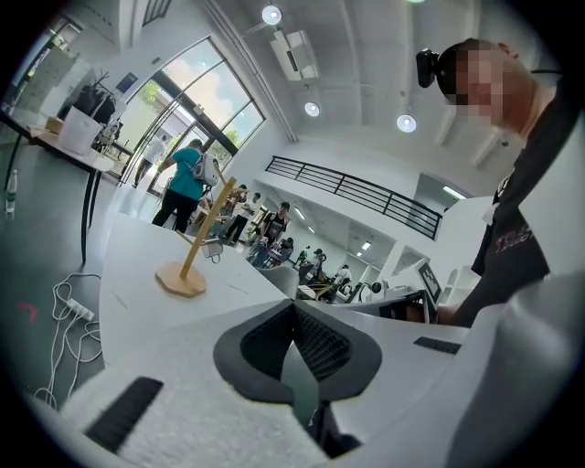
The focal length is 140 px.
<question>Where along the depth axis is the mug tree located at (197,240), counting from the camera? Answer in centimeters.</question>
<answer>It's about 34.5 centimeters away.</answer>
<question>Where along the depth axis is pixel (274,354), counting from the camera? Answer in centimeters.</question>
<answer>7.6 centimeters, roughly.</answer>
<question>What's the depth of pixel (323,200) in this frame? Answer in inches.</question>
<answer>Estimated at 160.1 inches.</answer>
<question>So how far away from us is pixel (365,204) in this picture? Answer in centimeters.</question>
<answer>Looks like 361.2 centimeters.</answer>
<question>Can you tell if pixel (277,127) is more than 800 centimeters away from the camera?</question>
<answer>no</answer>
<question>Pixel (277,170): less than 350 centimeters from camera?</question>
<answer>no</answer>
